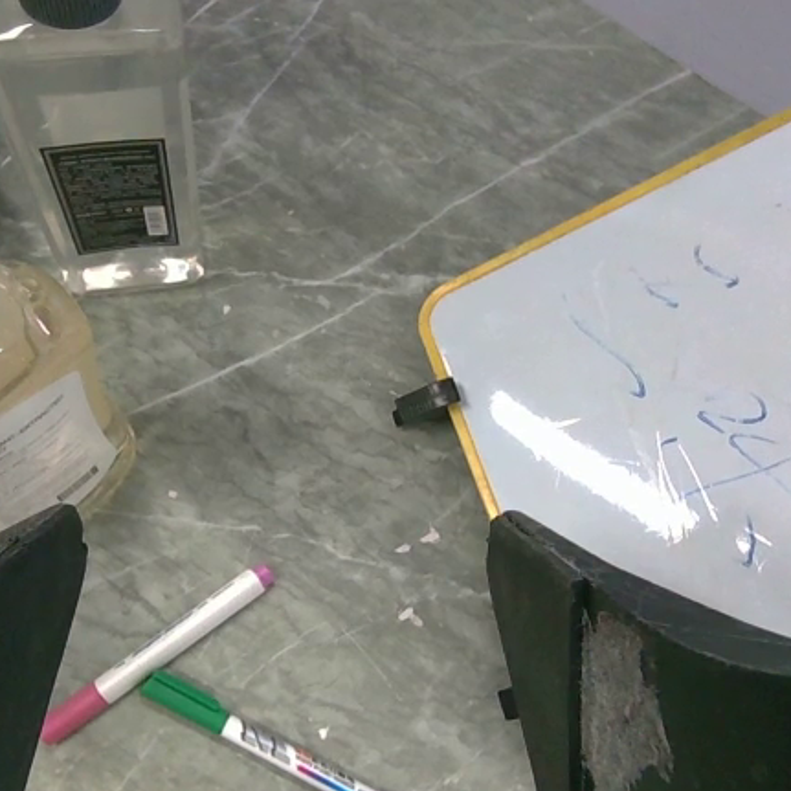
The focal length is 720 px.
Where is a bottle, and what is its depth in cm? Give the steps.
Pixel: (89, 87)
Edge pixels: (12, 148), (191, 132)
Apparent size = √((191 − 12)² + (148 − 132)²) = 180 px
Actual size ≈ 7.2 cm
Distance from the camera = focal length × actual size ÷ apparent size = 720 × 7.2 ÷ 180 = 28.8 cm
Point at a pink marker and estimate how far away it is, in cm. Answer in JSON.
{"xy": [92, 698], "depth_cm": 31.6}
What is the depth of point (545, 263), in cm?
34.9
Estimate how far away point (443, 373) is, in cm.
36.5
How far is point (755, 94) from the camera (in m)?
0.48
